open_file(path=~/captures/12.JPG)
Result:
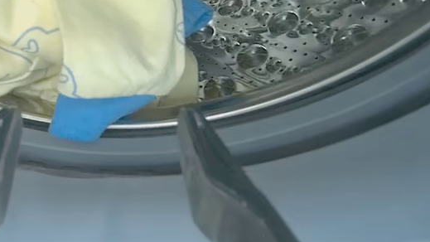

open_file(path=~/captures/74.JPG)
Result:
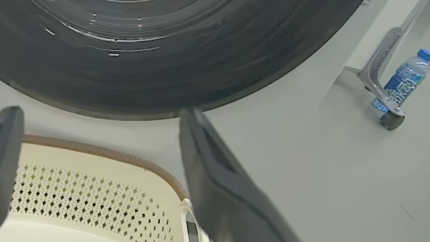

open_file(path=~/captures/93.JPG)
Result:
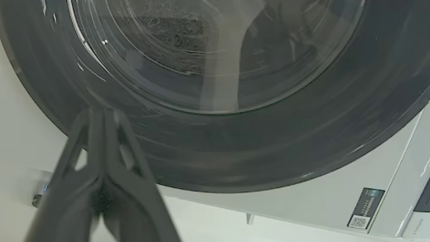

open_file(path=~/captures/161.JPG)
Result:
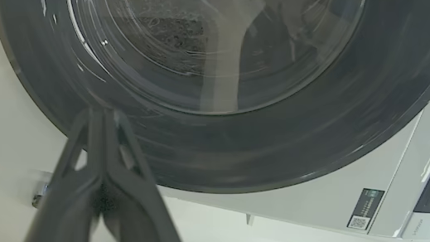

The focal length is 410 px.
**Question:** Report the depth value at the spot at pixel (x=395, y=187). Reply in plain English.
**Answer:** Depth: 55.1 centimeters.

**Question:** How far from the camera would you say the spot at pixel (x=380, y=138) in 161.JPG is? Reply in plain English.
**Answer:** Depth: 47.8 centimeters.

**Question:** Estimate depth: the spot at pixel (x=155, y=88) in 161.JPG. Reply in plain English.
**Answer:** Depth: 51.3 centimeters.

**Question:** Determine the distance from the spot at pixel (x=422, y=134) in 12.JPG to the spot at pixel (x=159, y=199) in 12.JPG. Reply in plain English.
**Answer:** Estimated: 10.7 centimeters.

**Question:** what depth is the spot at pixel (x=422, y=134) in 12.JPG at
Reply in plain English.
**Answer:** The spot at pixel (x=422, y=134) in 12.JPG sits about 16.7 centimeters away.

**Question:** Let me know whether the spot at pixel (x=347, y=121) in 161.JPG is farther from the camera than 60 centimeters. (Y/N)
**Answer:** N

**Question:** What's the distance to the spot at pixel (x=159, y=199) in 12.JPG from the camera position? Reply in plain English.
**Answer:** Around 19.7 centimeters.

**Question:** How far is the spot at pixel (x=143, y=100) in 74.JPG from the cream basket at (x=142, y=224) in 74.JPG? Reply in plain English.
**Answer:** Looks like 22.1 centimeters.

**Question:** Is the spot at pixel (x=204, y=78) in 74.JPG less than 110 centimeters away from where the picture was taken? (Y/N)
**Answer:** Y

